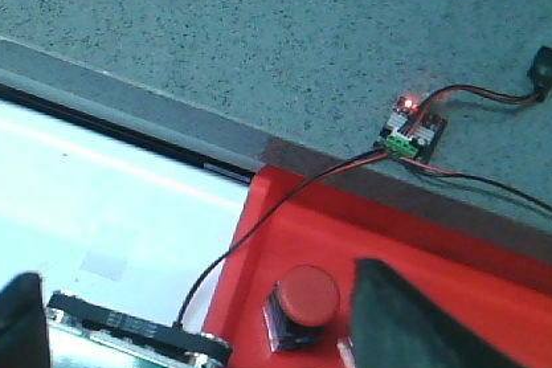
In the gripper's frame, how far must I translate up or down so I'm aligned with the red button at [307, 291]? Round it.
Down by 15 centimeters.

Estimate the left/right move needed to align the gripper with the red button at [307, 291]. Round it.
Right by 6 centimeters.

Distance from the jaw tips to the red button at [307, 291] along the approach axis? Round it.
24 centimeters.

